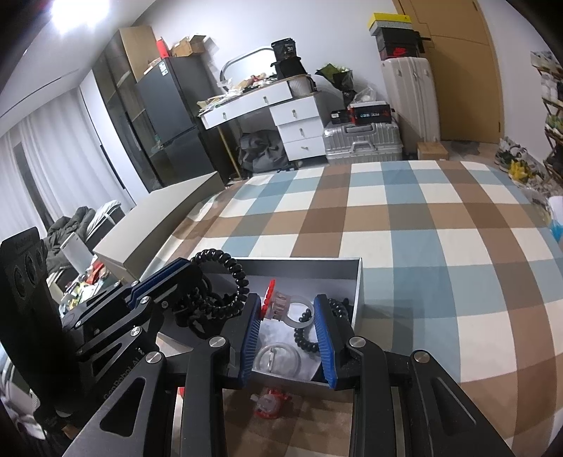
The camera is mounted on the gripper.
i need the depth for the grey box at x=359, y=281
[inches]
6 in
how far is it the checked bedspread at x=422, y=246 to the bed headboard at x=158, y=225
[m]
0.48 m
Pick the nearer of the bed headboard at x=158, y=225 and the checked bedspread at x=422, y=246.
the checked bedspread
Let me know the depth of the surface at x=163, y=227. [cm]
42 cm
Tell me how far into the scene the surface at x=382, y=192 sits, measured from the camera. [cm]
33 cm
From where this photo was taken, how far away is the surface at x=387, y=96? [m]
1.29 m
